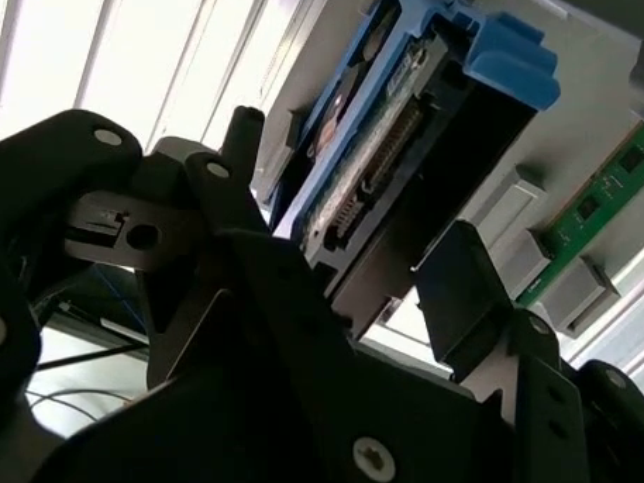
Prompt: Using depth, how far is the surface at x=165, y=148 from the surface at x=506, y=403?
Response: 84 mm

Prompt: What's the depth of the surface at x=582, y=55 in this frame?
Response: 245 mm

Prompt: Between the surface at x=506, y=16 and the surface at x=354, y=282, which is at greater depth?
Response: the surface at x=354, y=282

